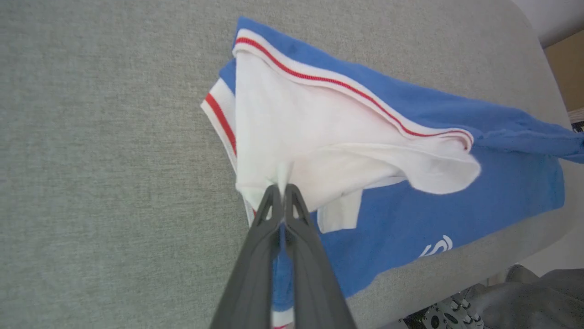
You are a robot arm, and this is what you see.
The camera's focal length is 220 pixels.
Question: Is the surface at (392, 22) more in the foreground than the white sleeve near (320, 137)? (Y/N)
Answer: N

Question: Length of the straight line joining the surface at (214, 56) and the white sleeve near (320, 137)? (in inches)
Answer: 3.4 inches

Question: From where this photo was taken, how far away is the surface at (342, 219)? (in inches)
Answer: 6.1 inches

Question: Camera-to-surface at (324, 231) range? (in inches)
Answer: 5.8 inches

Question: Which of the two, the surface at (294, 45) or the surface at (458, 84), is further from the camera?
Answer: The surface at (458, 84)

